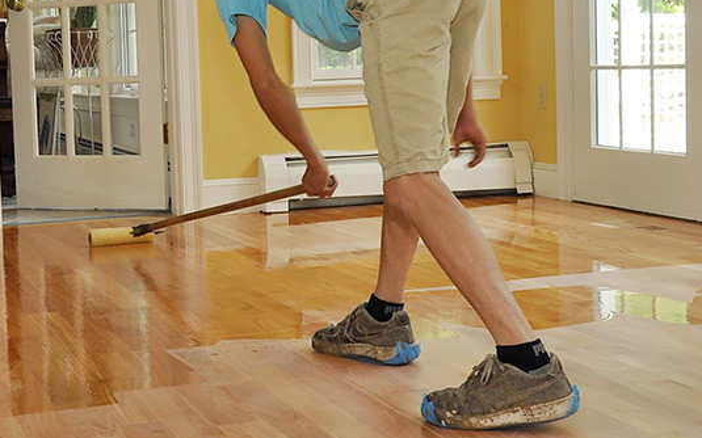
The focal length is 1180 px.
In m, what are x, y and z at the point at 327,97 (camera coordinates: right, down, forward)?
(-0.11, -0.57, 5.56)

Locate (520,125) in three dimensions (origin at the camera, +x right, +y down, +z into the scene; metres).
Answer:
(0.85, -0.47, 5.91)

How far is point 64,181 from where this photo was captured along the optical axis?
219 inches

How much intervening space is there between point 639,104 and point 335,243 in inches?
61.2

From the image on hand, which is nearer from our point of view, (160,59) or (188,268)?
(188,268)

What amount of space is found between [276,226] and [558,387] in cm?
301

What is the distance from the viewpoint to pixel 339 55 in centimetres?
556

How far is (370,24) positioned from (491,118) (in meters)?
3.76

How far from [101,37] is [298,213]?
4.07ft

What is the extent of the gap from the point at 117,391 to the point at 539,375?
0.88 metres

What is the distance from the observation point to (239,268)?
3.88 m

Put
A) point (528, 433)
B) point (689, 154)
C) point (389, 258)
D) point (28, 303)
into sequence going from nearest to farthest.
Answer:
1. point (528, 433)
2. point (389, 258)
3. point (28, 303)
4. point (689, 154)

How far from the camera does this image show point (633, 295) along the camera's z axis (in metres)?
3.20

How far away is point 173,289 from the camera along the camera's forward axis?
139 inches

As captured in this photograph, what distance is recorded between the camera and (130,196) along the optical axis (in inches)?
216

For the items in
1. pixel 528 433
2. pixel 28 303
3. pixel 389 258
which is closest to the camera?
pixel 528 433

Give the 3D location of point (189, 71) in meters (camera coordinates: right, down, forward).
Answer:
(-0.73, -0.67, 5.29)

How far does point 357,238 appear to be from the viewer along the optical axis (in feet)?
14.8

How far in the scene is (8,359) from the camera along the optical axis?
268 cm

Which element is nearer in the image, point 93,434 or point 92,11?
point 93,434

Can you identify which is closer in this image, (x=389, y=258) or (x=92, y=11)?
(x=389, y=258)

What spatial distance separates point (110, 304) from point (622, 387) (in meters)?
1.57

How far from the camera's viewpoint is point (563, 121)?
5.53m
